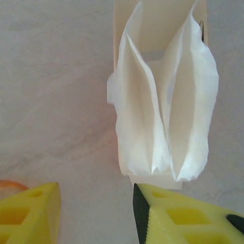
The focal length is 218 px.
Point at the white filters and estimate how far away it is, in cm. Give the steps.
Pixel: (165, 84)
Endpoints: (107, 84), (218, 84)
Size in pixels = 218 - 107 = 111 px
Real size ~ 6.0 cm
Depth = focal length * real size / size in pixels = 218 * 6.0 / 111 = 11.8 cm
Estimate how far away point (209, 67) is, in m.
0.110
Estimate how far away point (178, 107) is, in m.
0.120
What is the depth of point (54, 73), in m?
0.238
